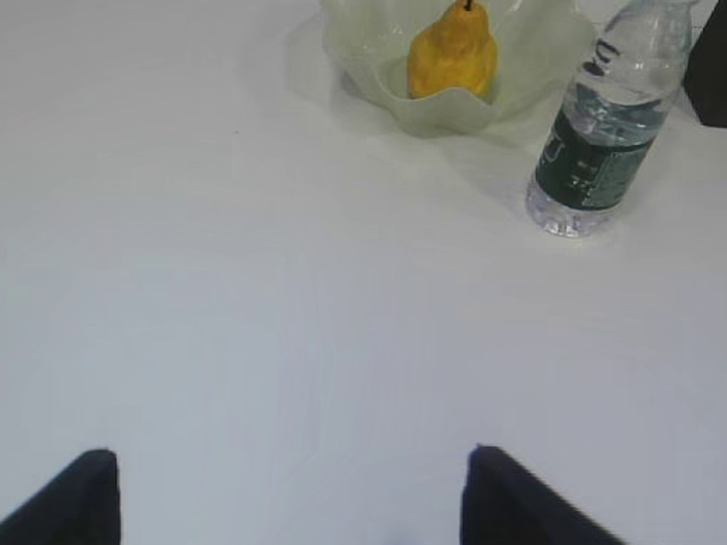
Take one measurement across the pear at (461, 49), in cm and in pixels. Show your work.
Physical span ≈ 6.4 cm
Opposite edges: (411, 49), (497, 49)
Span in pixels = 497 - 411 = 86 px
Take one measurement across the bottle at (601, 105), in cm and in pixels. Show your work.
Physical span ≈ 5.8 cm
Opposite edges: (567, 88), (656, 133)
Span in pixels = √((656 - 567)² + (133 - 88)²) = 100 px
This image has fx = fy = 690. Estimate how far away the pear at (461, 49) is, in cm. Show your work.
Distance from the camera = focal length · physical span / span in pixels = 690 · 6.4 / 86 = 51.3 cm
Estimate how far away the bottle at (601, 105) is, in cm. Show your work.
Distance from the camera = focal length · physical span / span in pixels = 690 · 5.8 / 100 = 40.0 cm
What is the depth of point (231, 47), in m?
0.614
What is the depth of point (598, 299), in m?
0.445
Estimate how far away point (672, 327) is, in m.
0.432
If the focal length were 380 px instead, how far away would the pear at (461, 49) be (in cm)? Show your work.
Distance from the camera = focal length · physical span / span in pixels = 380 · 6.4 / 86 = 28.3 cm
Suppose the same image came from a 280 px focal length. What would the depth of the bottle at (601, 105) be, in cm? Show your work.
Distance from the camera = focal length · physical span / span in pixels = 280 · 5.8 / 100 = 16.2 cm
